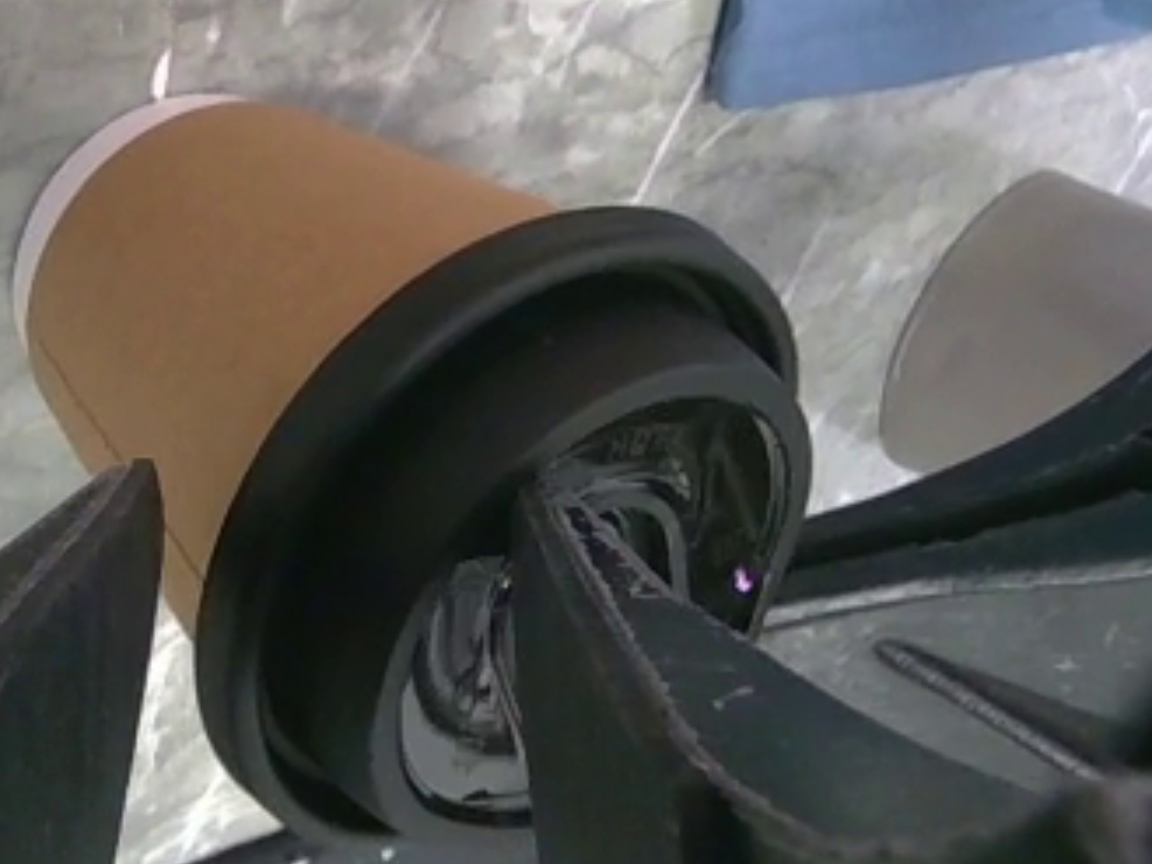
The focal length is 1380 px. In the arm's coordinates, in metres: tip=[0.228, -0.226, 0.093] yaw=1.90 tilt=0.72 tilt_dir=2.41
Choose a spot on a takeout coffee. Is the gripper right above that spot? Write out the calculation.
Takeout coffee: at (285, 281)
Spot straight below the gripper: (329, 503)
Gap right in the picture ≈ 0.009 m (measured parallel to the ground, though from here the point appears left of the landing spot)
Gap up in the picture ≈ 0.015 m
Picture right, in the arm's axes = (cos(yaw), sin(yaw)) = (cos(1.90), sin(1.90)) = (-0.323, 0.946)
Picture up, in the arm's axes = (-sin(yaw), cos(yaw)) = (-0.946, -0.323)
Move = gap right × picture right + gap up × picture up = 0.009 × (-0.323, 0.946) + 0.015 × (-0.946, -0.323) = (-0.017, 0.004) m
Goal = tip + move = (0.228, -0.226) + (-0.017, 0.004) = (0.211, -0.222) m
Length of the move = √((-0.017)² + 0.004²) = 0.017 m
Lined up (within 0.02 m)? 0.017 < 0.02, so yes
